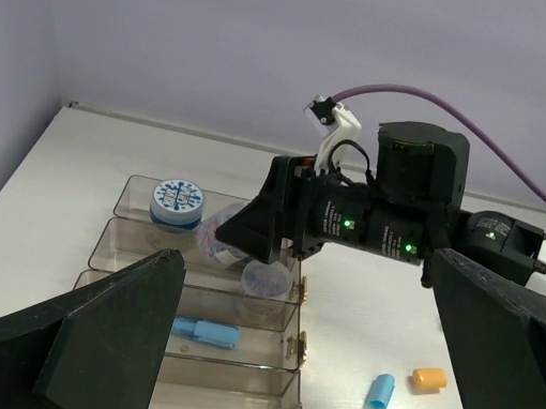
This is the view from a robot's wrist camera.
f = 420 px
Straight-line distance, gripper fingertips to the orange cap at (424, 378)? Around 41.5 cm
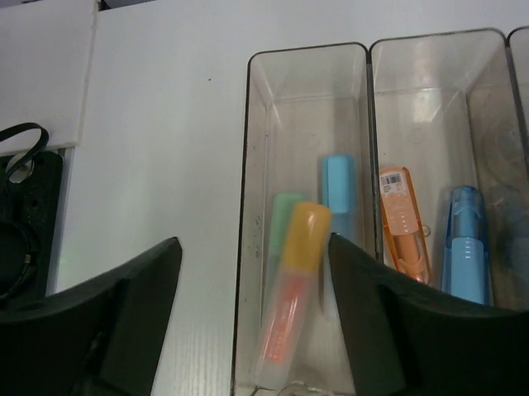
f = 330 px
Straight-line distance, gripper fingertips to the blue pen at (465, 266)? Around 14.1 cm
